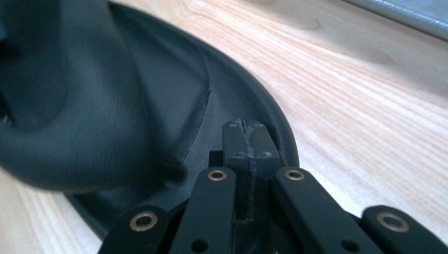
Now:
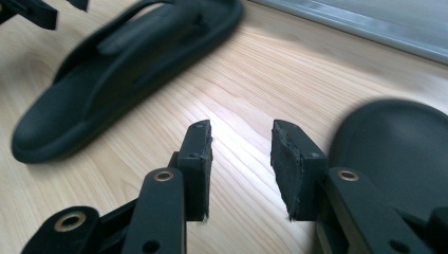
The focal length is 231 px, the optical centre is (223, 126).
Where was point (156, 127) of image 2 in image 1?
hidden
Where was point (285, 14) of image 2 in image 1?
[364, 11]
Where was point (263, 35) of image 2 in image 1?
[327, 48]
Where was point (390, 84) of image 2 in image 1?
out of view
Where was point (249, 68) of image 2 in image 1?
[307, 112]
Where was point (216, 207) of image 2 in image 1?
out of view
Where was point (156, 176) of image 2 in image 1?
on the gripper
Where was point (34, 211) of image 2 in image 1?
out of view
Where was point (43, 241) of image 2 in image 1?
on the gripper
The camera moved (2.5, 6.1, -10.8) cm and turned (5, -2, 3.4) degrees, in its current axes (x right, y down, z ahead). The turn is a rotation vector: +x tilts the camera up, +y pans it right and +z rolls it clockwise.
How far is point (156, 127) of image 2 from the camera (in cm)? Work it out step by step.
Same point in image 1: hidden, so can't triangulate
Depth by eye ≈ 22.5 cm
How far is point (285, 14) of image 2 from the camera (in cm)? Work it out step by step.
Same point in image 1: (364, 11)
Lens distortion: small
Without the rotation = (364, 11) rotated by (-5, 2, -3.4) degrees = (363, 25)
Shift in x = 363 − 285 = 78 px
Pixels from centre = 363 − 223 = 140 px
Depth = (focal length × move right − pixels from centre × move ahead) ÷ shift = (231 × 2.5 − 140 × (-10.8)) ÷ 78 = (577.5 − (-1512)) ÷ 78 = 2089.5 ÷ 78 = 26.8 cm
